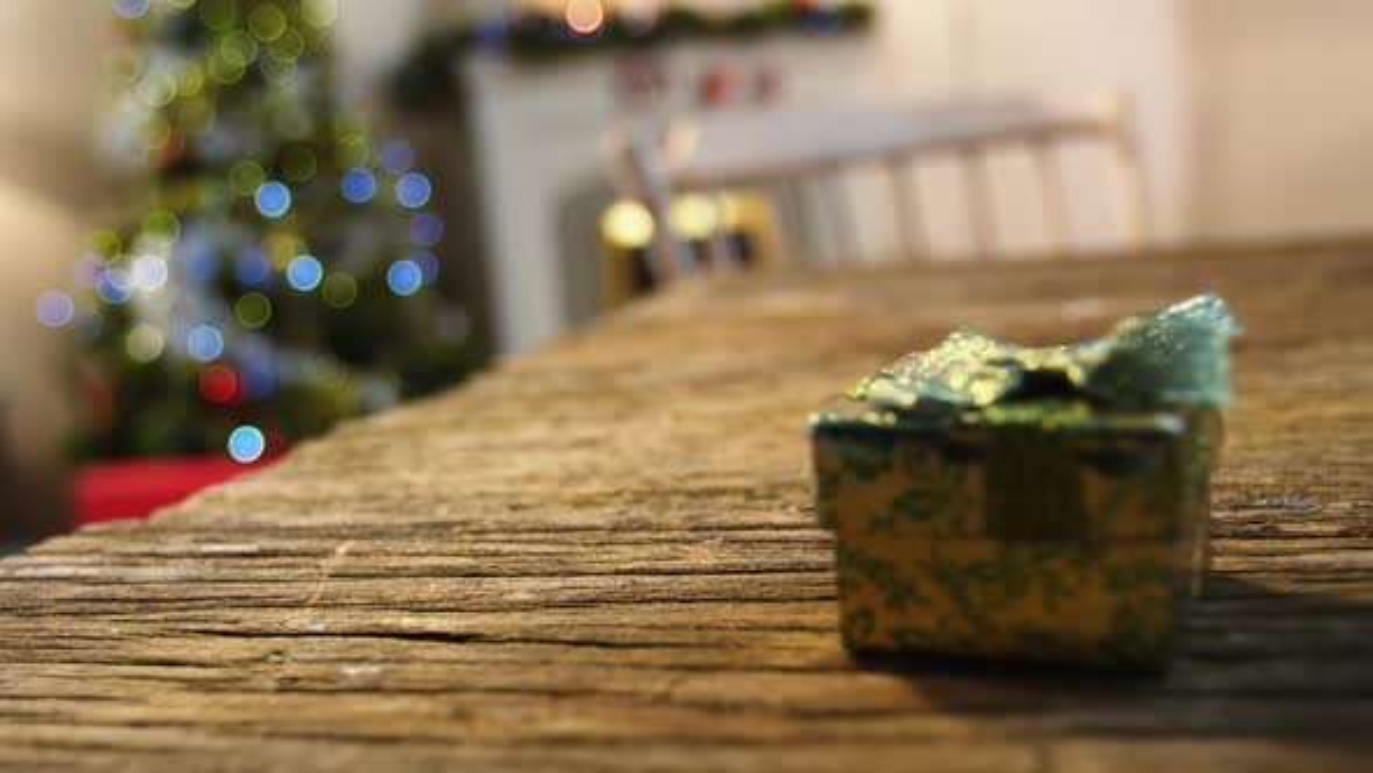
If I'm looking through this camera, how far away is the wooden chair @ 864,145?
6.7 ft
